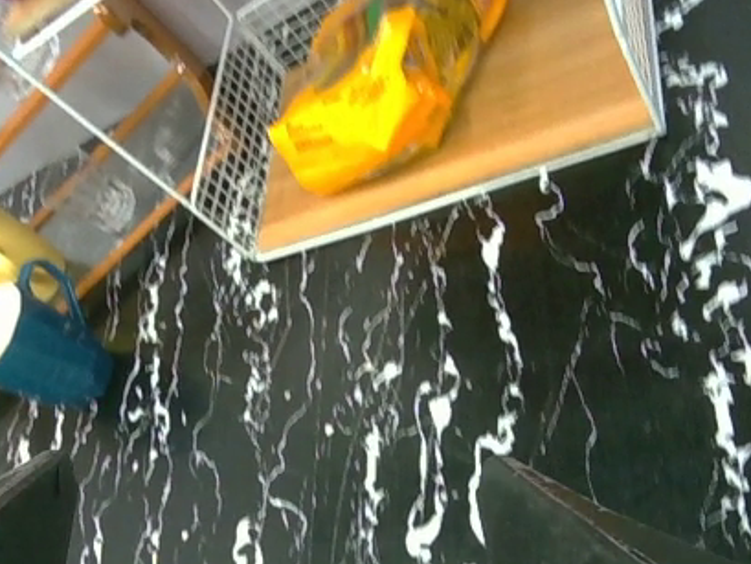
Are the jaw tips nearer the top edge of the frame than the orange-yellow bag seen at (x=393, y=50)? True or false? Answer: false
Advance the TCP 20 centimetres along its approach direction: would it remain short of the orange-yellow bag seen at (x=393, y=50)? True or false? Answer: true
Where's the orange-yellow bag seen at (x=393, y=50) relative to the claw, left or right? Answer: right
